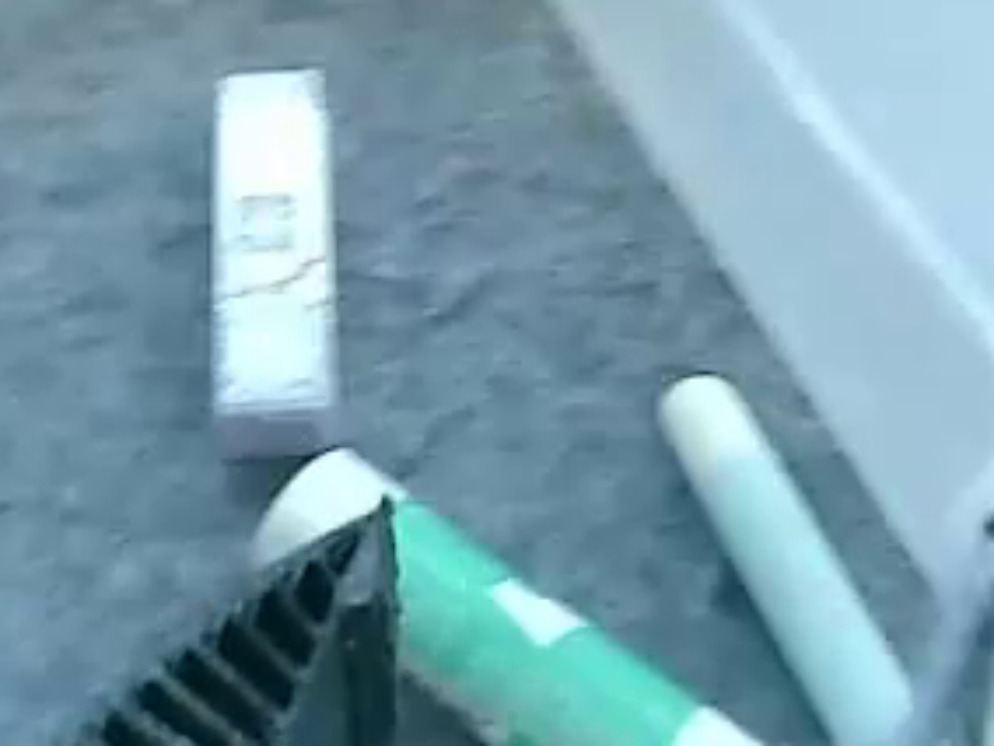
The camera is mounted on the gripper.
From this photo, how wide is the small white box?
About 0.7 inches.
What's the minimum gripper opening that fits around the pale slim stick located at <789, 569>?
About 0.5 inches.
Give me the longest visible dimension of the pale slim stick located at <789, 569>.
About 2.3 inches.
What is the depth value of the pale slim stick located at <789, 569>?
About 8.7 inches.
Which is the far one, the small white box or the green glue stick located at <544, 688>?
The small white box.
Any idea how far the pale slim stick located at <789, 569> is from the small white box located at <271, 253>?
About 3.5 inches.
